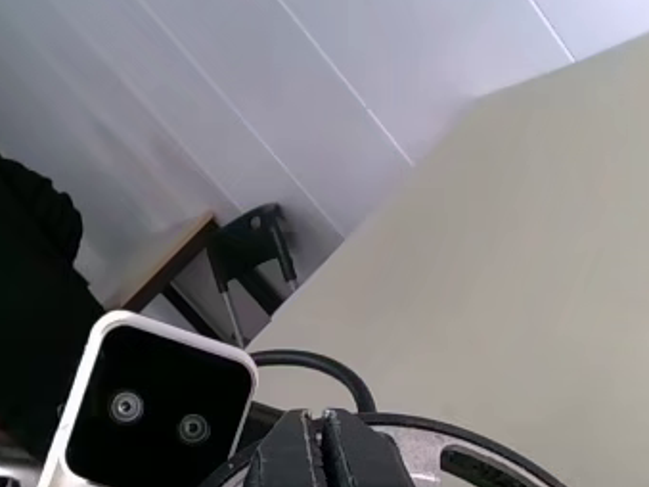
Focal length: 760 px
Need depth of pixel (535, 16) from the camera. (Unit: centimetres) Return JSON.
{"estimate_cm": 89.2}

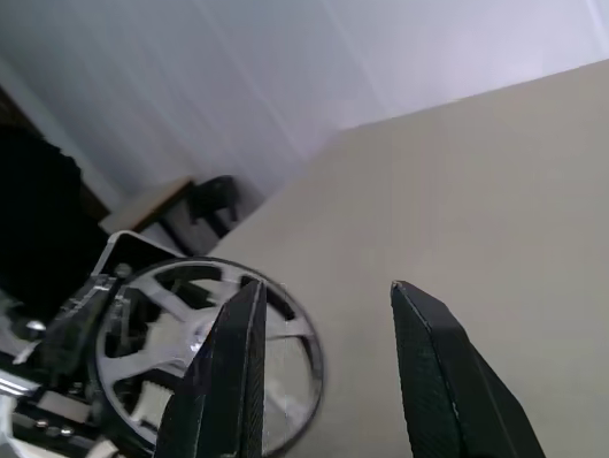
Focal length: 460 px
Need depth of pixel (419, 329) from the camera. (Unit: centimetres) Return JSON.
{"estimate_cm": 8.5}

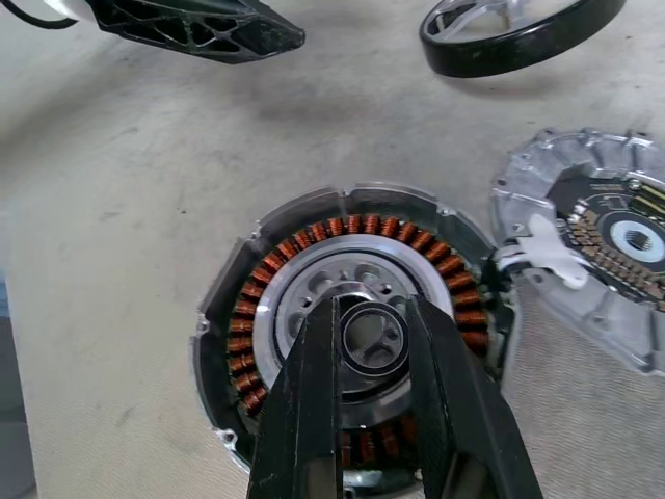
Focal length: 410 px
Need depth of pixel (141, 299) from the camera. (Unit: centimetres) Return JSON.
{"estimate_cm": 16.7}

